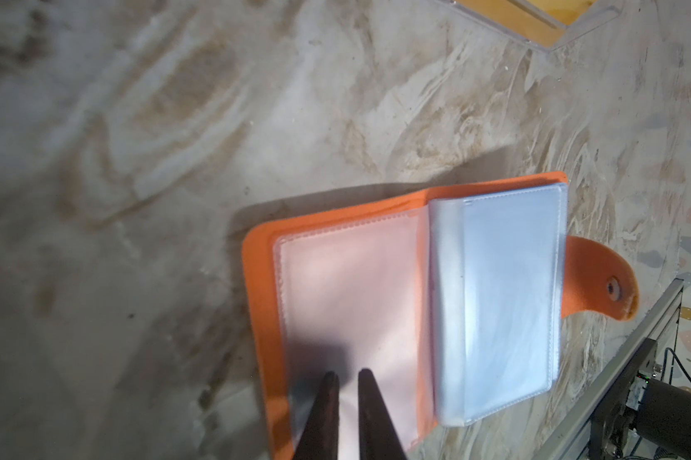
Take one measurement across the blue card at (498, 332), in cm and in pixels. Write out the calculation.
Physical size ≈ 9.7 cm
Edge pixels: (497, 192), (499, 410)
Size in the image = √((499 - 497)² + (410 - 192)²) = 218 px
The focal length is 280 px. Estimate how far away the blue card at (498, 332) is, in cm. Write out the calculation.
Depth = focal length · physical size / size in the image = 280 · 9.7 / 218 = 12.5 cm
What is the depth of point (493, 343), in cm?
12.8
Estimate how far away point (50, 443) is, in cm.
6.1
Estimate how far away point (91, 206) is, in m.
0.06
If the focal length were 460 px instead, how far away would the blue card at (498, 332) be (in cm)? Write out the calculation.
Depth = focal length · physical size / size in the image = 460 · 9.7 / 218 = 20.5 cm
